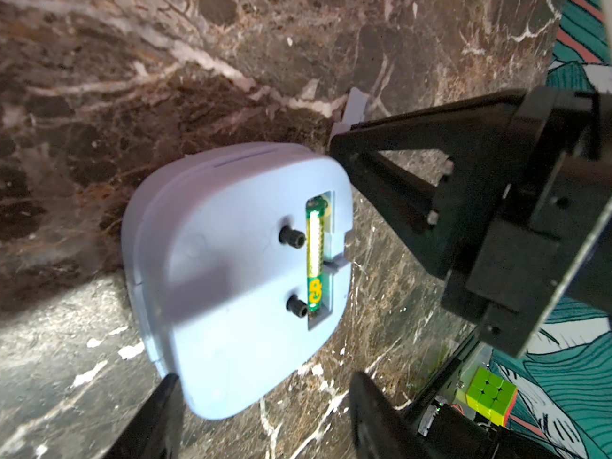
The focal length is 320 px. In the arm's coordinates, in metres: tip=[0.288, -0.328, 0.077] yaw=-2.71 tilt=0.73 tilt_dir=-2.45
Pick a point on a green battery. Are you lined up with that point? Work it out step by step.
Green battery: pixel (316, 205)
Spot straight below the gripper: (226, 352)
Offset right in the picture ≈ 0.047 m
Offset up in the picture ≈ 0.041 m
Picture right, in the arm's axes = (cos(yaw), sin(yaw)) = (cos(-2.71), sin(-2.71)) = (-0.908, -0.418)
Picture up, in the arm's axes = (-sin(yaw), cos(yaw)) = (0.418, -0.908)
Move = offset right * picture right + offset up * picture up = 0.047 * (-0.908, -0.418) + 0.041 * (0.418, -0.908) = (-0.026, -0.057) m
Goal = tip + move = (0.288, -0.328) + (-0.026, -0.057) = (0.262, -0.385) m
Length of the move = sqrt((-0.026)^2 + (-0.057)^2) = 0.063 m
Lined up (within 0.02 m)? 0.063 >= 0.02, so no
